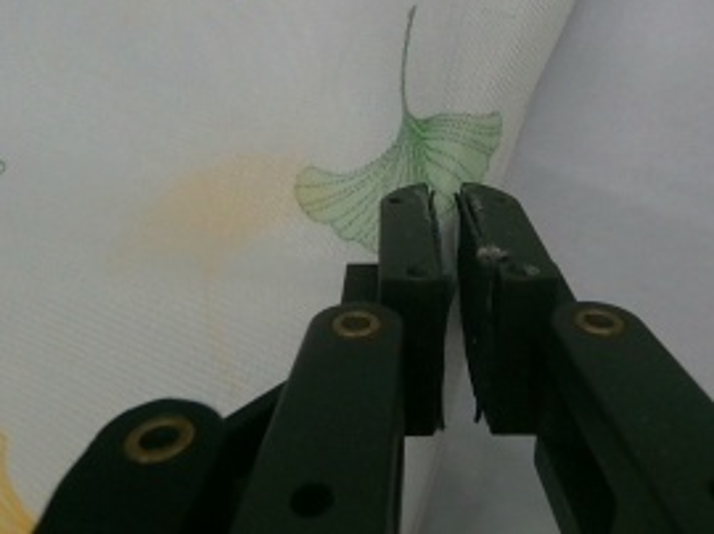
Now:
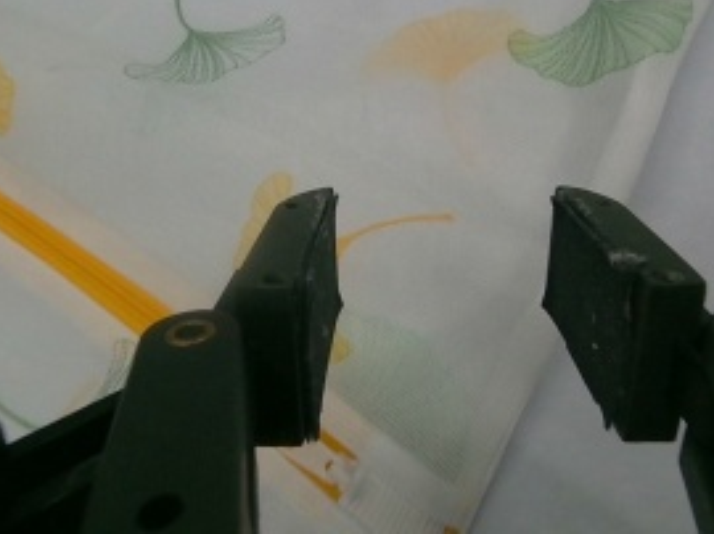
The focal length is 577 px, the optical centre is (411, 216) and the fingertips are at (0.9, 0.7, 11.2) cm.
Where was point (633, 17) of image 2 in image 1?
[444, 148]
